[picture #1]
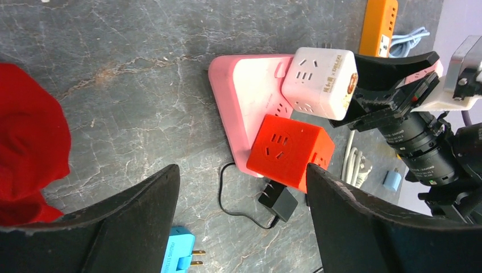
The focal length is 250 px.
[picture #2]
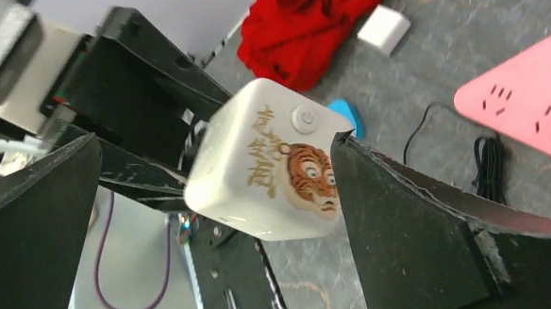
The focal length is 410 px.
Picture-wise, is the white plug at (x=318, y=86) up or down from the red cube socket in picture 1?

up

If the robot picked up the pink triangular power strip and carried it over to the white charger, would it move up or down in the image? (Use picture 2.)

up

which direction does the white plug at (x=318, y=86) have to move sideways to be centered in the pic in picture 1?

left

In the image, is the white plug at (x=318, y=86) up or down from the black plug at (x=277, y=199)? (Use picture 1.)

up

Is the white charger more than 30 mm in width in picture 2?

Yep

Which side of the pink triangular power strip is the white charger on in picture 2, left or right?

left

